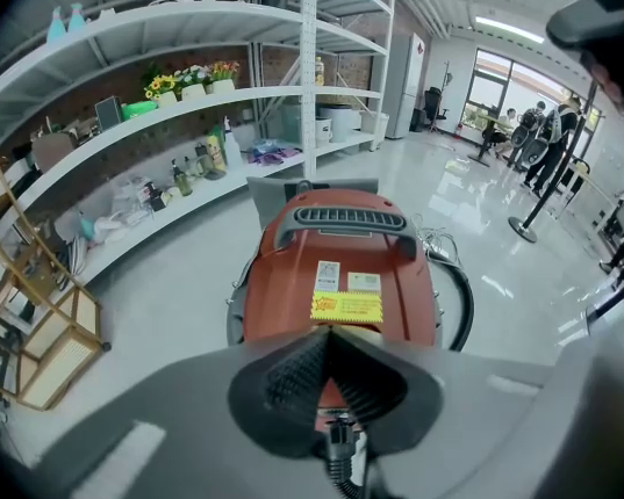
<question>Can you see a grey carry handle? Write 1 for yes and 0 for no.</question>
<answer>1</answer>
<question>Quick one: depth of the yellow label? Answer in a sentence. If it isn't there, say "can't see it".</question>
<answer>Seen from the camera, the yellow label lies at a depth of 14.3 centimeters.</answer>
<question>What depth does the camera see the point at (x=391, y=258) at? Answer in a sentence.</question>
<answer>The point at (x=391, y=258) has a depth from the camera of 16.5 centimeters.</answer>
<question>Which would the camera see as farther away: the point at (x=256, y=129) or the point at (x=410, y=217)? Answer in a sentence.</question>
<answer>In terms of distance to the camera, between the point at (x=256, y=129) and the point at (x=410, y=217) the larger belongs to the point at (x=256, y=129).</answer>
